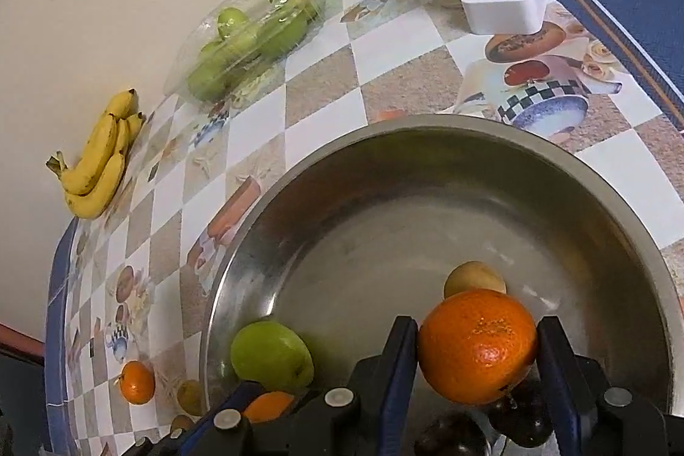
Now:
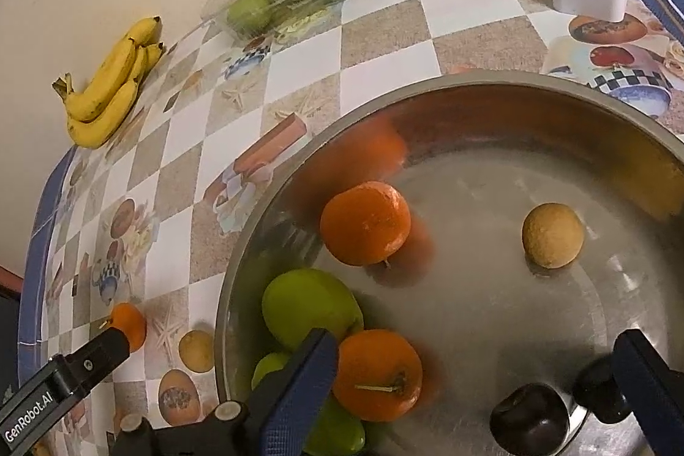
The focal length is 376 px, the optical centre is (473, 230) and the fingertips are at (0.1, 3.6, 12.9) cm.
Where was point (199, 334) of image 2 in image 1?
[192, 382]
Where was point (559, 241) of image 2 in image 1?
[475, 278]
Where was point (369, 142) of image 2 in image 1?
[304, 200]
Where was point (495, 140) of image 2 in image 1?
[412, 184]
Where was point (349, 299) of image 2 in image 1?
[295, 347]
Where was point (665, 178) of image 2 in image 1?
[568, 199]
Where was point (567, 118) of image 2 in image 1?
[471, 154]
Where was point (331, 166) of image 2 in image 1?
[277, 226]
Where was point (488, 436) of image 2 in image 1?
out of view
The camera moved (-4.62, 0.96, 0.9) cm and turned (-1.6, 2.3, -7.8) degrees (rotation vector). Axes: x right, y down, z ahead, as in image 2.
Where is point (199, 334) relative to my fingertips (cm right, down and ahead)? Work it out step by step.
Match in image 1: (192, 382)
Lens distortion: too large to triangulate
Depth ≈ 16.3 cm
Right of the camera ≈ -15.2 cm
Down from the camera ≈ 5.8 cm
From the fingertips = (right, down, depth) − fingertips = (-15.2, 5.8, 16.3) − (0.1, 3.6, 12.9) = (-15.3, 2.2, 3.4) cm
Between the fingers? no
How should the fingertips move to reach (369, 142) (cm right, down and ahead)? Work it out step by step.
Match in image 1: (304, 200)
Lens distortion: too large to triangulate
Depth ≈ 17.5 cm
Right of the camera ≈ -5.0 cm
Down from the camera ≈ -4.3 cm
From the fingertips = (right, down, depth) − fingertips = (-5.0, -4.3, 17.5) − (0.1, 3.6, 12.9) = (-5.1, -7.9, 4.6) cm
Between the fingers? no
